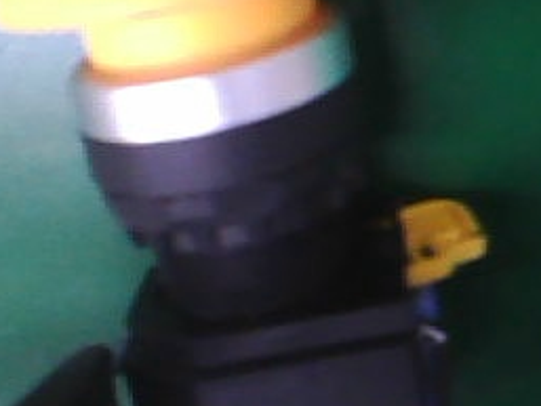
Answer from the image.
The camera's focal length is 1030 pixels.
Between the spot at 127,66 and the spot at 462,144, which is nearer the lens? spot at 127,66
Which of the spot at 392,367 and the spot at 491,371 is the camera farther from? spot at 491,371
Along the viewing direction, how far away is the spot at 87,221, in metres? 0.140
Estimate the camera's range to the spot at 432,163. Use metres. 0.134
